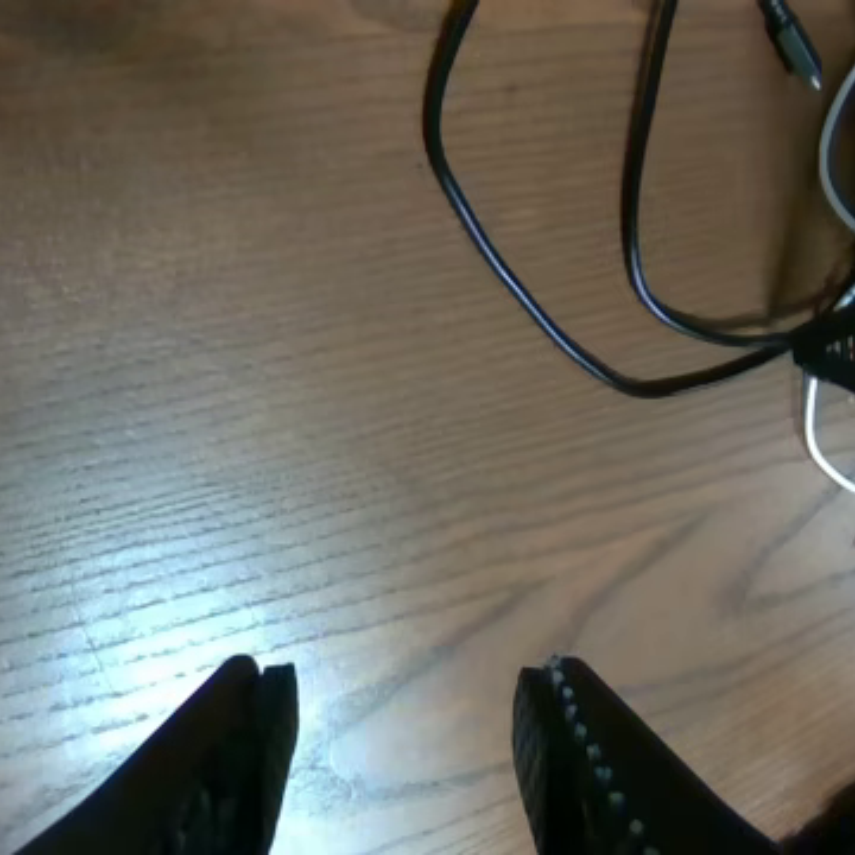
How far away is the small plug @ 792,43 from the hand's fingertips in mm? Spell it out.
Two hundred seventy-three millimetres
